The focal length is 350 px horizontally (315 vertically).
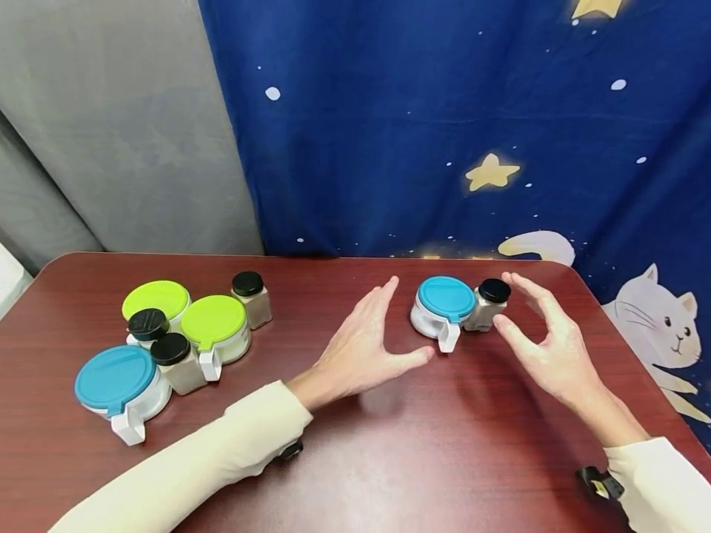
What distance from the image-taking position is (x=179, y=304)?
0.477 meters

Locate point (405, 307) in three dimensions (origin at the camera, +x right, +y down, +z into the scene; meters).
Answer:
(0.084, 0.077, 0.594)

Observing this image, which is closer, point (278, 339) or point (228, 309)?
point (228, 309)

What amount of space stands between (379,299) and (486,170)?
0.966 feet

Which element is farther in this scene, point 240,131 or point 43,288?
point 43,288

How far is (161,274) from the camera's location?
23.43 inches

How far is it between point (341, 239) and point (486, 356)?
1.058 feet

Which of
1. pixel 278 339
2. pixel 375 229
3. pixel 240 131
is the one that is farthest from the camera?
pixel 375 229

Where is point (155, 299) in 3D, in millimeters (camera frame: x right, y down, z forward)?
(-275, 50, 469)

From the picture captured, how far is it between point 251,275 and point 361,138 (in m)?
0.264

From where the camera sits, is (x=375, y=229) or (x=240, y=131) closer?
(x=240, y=131)

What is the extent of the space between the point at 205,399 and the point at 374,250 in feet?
1.302

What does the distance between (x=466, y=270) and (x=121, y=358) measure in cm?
57.7

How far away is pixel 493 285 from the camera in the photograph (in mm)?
519

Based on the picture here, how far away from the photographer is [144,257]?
62.7 centimetres

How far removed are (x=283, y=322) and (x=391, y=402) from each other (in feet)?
0.687

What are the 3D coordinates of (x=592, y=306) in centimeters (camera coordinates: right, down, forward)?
(42.2, 7.8, 64.1)

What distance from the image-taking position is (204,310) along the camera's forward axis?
1.534 ft

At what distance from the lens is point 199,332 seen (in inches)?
17.38

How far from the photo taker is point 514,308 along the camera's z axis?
52.1cm

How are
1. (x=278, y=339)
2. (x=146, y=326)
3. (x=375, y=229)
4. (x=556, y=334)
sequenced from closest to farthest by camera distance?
(x=556, y=334) → (x=146, y=326) → (x=278, y=339) → (x=375, y=229)

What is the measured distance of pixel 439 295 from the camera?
1.719 feet

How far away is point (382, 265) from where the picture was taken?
2.236 ft
